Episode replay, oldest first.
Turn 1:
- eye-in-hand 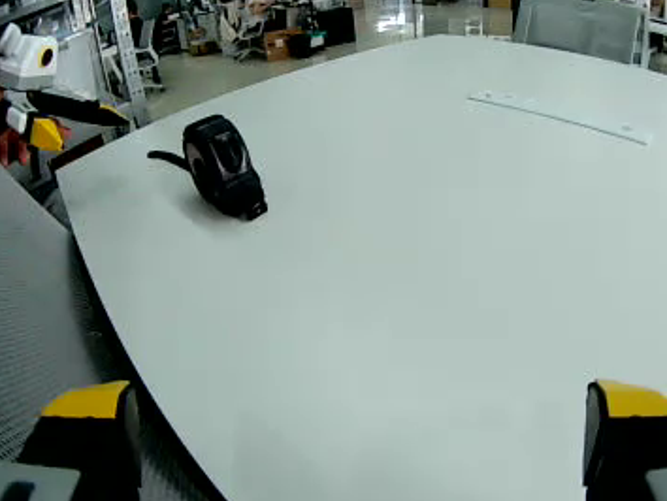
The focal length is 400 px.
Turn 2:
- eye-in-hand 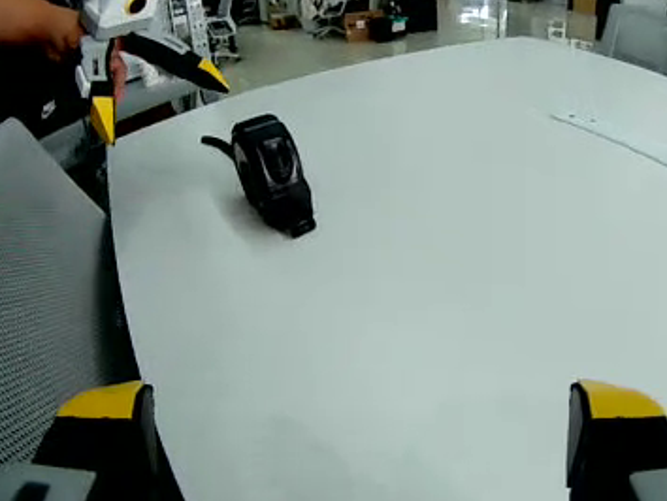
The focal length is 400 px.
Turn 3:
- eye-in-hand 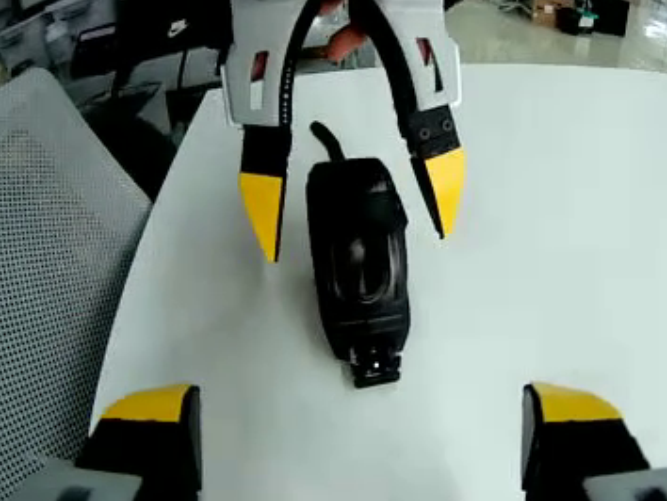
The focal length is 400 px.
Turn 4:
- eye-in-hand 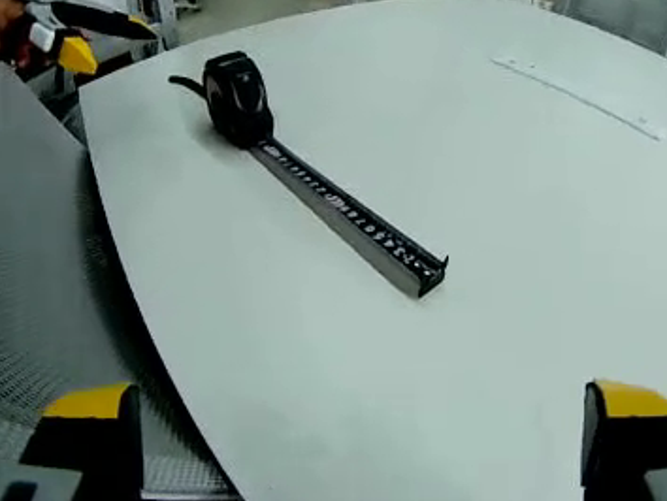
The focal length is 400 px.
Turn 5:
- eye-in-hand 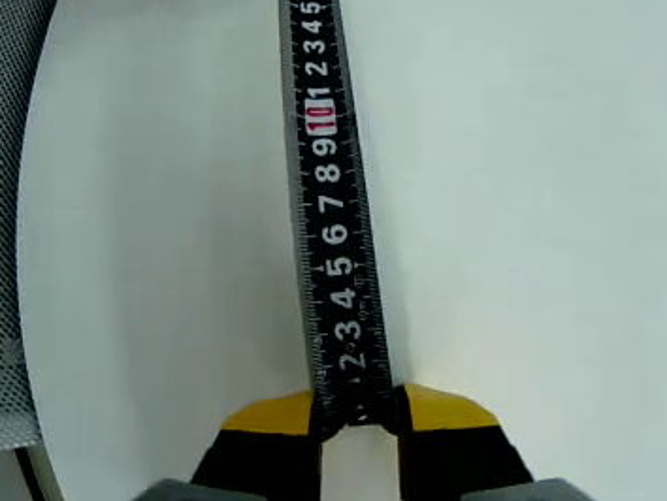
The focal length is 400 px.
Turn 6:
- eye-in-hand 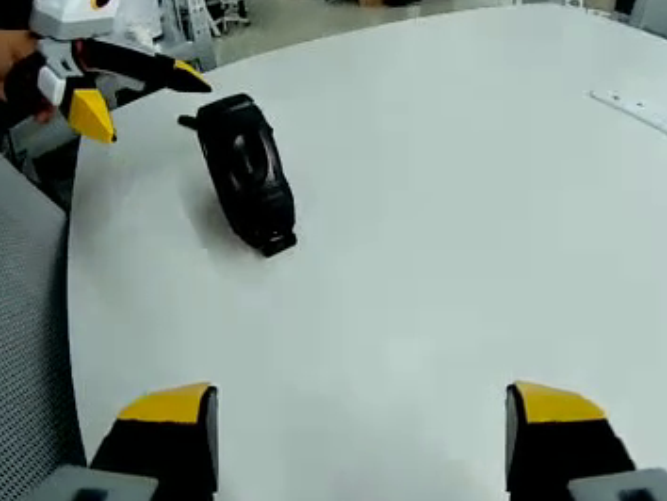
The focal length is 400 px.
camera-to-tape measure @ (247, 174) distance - 24.7 cm
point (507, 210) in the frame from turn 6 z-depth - 26.6 cm
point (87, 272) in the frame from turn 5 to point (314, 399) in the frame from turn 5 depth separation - 4.0 cm
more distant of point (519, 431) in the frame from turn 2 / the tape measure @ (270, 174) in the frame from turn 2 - the tape measure @ (270, 174) in the frame from turn 2
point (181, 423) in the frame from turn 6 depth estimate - 8.7 cm
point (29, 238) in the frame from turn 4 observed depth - 23.2 cm
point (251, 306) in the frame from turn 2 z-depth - 28.2 cm
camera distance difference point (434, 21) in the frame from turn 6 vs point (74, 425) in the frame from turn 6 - 48.7 cm
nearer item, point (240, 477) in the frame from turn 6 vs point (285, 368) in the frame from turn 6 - point (240, 477) in the frame from turn 6
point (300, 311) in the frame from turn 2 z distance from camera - 27.3 cm
